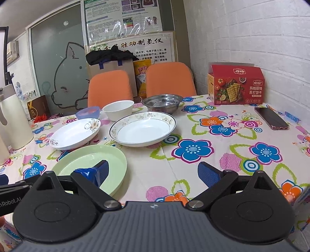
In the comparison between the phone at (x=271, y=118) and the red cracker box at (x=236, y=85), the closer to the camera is the phone.
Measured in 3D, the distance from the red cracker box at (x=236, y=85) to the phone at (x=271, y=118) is 0.187 m.
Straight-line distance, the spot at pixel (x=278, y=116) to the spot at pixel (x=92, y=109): 0.700 m.
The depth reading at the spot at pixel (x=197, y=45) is 1.110 m.
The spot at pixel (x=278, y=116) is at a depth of 0.358 m.
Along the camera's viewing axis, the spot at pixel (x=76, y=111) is 1.609 m out.
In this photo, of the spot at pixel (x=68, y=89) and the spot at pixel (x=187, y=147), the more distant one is the spot at pixel (x=68, y=89).
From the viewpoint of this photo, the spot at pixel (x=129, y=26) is 1.202 m away.
